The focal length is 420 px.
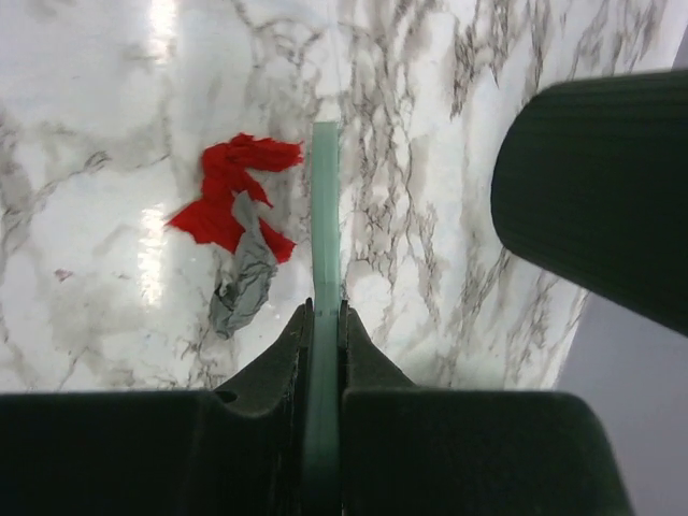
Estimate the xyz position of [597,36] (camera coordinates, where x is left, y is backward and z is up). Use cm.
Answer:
(-24.6, -41.0, 22.1)

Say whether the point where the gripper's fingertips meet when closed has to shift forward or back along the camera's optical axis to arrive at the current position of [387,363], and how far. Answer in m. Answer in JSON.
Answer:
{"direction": "back", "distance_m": 0.057}

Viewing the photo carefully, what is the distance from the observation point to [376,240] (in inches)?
13.80

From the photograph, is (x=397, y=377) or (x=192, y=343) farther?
(x=192, y=343)

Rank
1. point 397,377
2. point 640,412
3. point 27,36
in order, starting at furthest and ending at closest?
point 640,412
point 27,36
point 397,377

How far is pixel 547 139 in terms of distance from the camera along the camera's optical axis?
326 mm

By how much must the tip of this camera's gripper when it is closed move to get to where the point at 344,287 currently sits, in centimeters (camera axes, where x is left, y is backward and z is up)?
(-0.4, -20.1, -0.3)

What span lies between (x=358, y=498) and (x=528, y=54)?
428mm

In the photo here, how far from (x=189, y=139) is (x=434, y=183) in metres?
0.203

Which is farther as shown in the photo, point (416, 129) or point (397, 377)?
point (416, 129)

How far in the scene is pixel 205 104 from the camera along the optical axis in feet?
0.824

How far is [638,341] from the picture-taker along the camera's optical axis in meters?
0.527

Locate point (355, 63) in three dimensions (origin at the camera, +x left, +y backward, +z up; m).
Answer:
(-0.006, -0.291, 0.136)

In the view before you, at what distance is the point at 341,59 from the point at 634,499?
2.009ft

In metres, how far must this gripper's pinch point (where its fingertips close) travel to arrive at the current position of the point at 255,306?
0.151

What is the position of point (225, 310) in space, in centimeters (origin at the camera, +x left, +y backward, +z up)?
(8.6, -29.8, -3.5)

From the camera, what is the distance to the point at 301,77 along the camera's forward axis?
0.275 m

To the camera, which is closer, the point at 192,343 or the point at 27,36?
the point at 27,36

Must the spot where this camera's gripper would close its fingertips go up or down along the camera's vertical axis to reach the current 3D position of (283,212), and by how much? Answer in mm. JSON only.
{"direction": "up", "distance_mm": 54}

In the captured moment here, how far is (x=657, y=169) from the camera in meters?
0.249

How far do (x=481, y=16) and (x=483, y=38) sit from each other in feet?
0.052

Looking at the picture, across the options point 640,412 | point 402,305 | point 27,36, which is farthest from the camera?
point 640,412

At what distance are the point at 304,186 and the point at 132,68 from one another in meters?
0.125

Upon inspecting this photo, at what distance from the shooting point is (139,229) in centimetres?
25.4

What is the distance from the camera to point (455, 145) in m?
0.361

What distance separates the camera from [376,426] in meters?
0.031

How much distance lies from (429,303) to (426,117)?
0.172 metres
